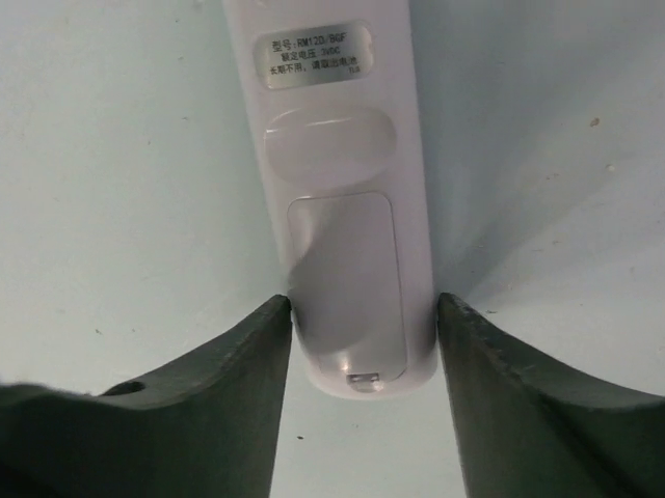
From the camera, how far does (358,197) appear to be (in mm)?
113

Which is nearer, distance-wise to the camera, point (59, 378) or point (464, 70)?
point (464, 70)

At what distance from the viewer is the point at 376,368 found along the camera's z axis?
0.435 ft

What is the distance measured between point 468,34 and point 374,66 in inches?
1.24

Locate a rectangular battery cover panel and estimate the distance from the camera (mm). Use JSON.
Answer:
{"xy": [346, 280], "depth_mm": 123}

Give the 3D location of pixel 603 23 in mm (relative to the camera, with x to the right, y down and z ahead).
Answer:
(69, -58, 108)

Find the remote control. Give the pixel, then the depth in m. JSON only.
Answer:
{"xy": [343, 239], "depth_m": 0.118}

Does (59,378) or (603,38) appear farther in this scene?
(59,378)

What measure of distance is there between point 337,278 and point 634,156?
9.1cm

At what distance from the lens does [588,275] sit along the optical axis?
0.448 feet

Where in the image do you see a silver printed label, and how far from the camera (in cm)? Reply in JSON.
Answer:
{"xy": [313, 55], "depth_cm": 10.2}

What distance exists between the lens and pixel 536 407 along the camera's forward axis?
0.204 ft

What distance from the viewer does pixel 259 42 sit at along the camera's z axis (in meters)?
0.10

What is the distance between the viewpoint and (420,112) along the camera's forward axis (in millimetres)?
124

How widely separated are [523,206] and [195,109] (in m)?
0.10

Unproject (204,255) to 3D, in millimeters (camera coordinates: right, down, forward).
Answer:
(-42, 2, 152)

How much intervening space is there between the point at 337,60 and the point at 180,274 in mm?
92

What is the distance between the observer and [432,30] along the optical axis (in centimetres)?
11.5

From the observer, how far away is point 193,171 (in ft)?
0.46

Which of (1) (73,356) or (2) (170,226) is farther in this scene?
(1) (73,356)
